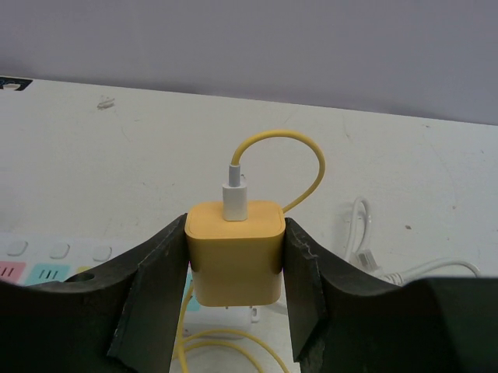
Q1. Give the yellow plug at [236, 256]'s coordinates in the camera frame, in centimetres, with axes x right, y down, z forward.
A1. (-0.5, 2.7, 12.6)

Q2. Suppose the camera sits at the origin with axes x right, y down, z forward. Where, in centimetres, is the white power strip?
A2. (-20.3, 6.5, 28.3)

